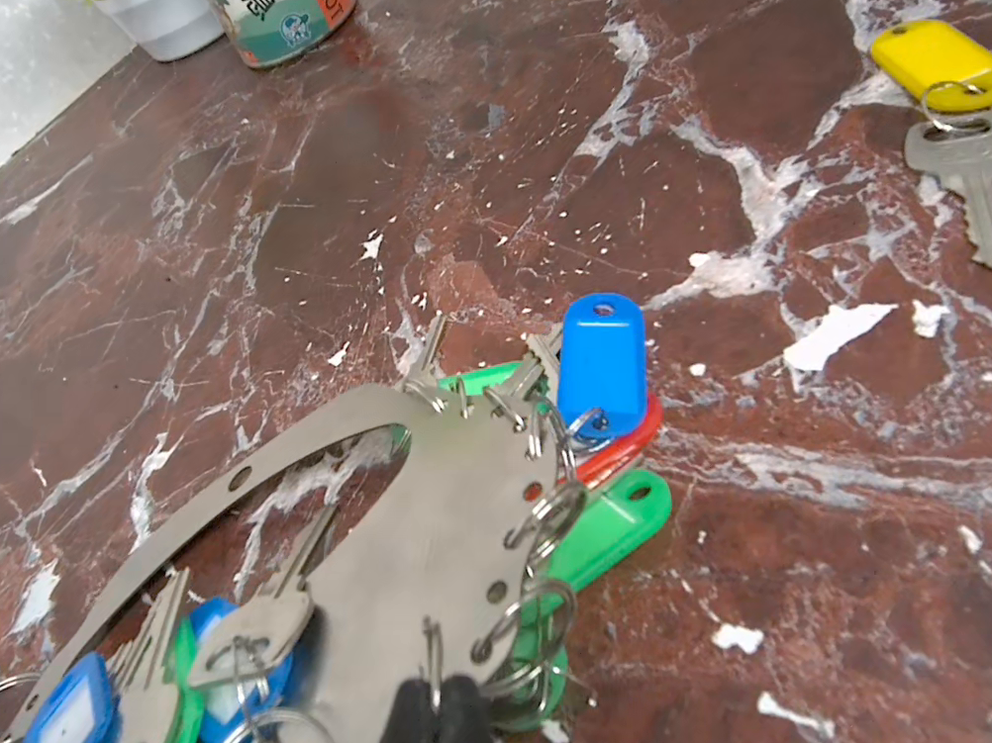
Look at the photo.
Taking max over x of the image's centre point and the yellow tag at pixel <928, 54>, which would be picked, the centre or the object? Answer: The object
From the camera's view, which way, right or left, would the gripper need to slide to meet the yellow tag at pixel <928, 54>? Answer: Right
